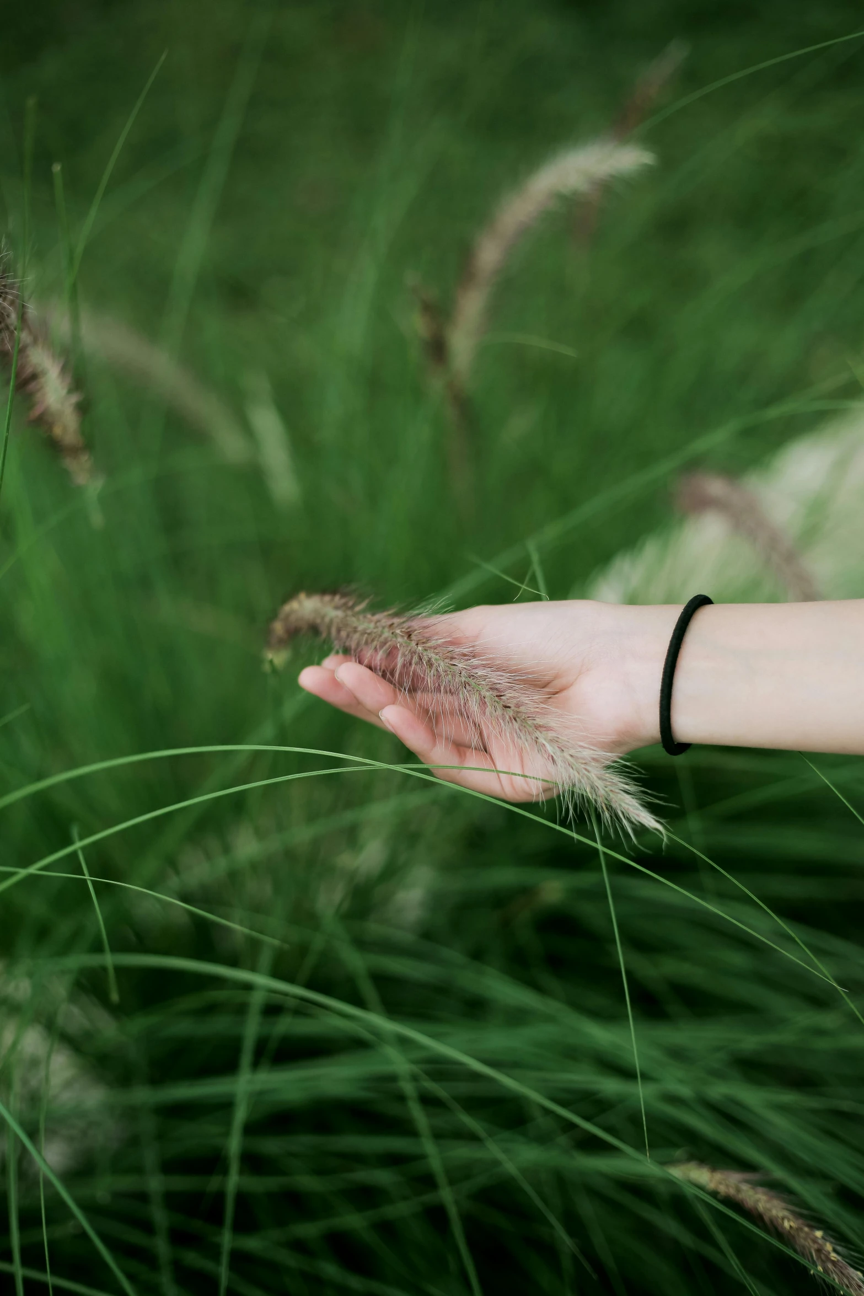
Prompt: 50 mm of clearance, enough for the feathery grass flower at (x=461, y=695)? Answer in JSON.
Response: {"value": true}

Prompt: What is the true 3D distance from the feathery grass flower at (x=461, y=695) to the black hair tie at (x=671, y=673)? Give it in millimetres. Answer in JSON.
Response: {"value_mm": 110}

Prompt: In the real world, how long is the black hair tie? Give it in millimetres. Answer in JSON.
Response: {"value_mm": 62}

